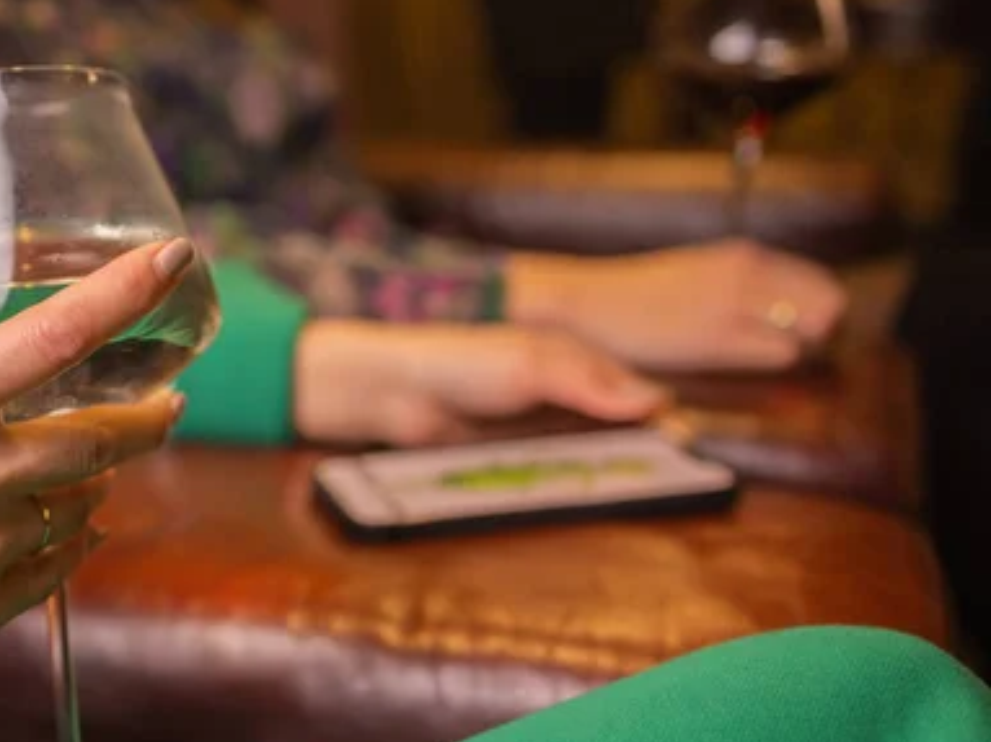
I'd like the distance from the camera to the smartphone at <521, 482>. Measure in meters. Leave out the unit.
0.824

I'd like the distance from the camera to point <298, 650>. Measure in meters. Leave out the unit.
0.722

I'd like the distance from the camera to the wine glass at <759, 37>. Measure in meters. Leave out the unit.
0.967

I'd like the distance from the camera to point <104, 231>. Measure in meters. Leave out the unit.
0.632

